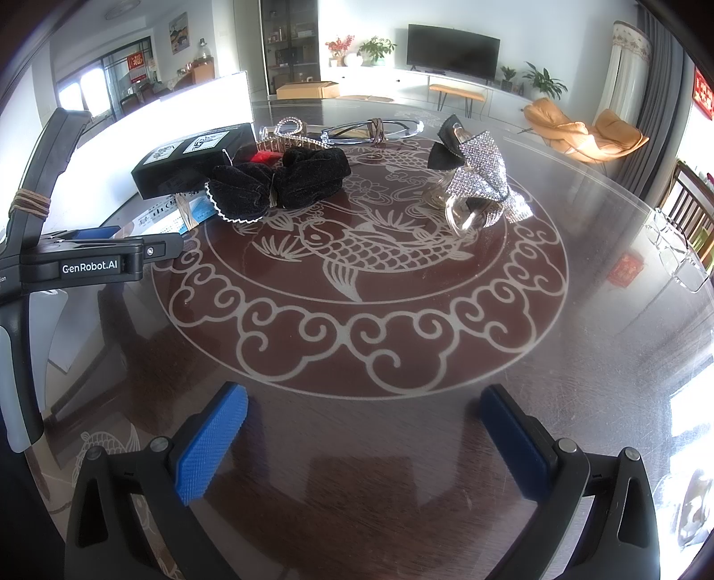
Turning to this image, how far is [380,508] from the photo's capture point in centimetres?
9.0

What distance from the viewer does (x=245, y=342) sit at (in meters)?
0.14

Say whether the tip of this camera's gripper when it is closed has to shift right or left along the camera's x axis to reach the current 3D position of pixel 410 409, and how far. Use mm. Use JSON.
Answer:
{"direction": "right", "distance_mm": 20}

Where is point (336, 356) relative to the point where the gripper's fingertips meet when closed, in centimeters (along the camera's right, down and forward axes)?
(-1.3, -1.3, 0.2)

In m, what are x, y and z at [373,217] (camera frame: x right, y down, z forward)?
(0.009, -0.067, 0.195)

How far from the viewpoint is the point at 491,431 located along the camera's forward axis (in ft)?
0.31

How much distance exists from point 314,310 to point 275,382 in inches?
1.74

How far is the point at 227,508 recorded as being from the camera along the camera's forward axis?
3.37 inches

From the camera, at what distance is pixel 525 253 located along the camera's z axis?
177 millimetres

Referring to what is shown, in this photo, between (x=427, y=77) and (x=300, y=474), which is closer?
(x=300, y=474)

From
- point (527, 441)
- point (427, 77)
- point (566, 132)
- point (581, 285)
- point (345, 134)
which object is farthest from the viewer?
point (427, 77)

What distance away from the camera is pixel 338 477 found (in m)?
0.10

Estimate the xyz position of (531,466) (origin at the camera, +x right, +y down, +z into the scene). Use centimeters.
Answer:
(5.1, 4.7, 6.1)

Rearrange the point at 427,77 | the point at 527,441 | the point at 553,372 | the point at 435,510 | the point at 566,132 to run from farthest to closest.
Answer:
the point at 427,77
the point at 566,132
the point at 553,372
the point at 435,510
the point at 527,441

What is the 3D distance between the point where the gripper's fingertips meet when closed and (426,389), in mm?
30

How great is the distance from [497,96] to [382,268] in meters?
2.69

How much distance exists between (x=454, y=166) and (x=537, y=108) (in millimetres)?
2100

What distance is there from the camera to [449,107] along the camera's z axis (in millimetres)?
1968

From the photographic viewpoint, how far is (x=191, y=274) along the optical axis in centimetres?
16.4

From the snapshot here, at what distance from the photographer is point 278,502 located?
0.09 meters

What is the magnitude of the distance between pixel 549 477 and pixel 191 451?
102 millimetres

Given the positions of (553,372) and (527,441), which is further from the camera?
(553,372)

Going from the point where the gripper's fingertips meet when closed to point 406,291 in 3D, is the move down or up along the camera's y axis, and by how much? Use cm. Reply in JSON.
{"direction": "up", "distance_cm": 4.6}

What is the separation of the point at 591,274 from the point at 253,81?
4066 mm

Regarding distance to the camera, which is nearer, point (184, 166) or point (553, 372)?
point (553, 372)

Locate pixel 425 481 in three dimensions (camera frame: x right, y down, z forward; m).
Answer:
(0.027, 0.072, 0.096)

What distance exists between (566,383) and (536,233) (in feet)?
0.44
